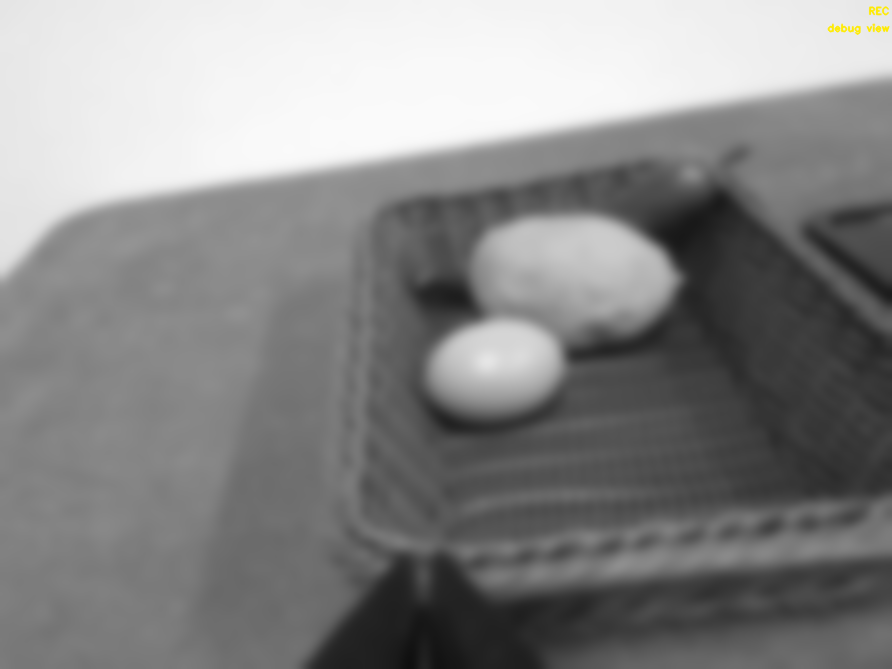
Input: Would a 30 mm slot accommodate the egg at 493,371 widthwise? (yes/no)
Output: No.
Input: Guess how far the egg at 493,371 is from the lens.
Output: The egg at 493,371 sits 310 mm from the camera.
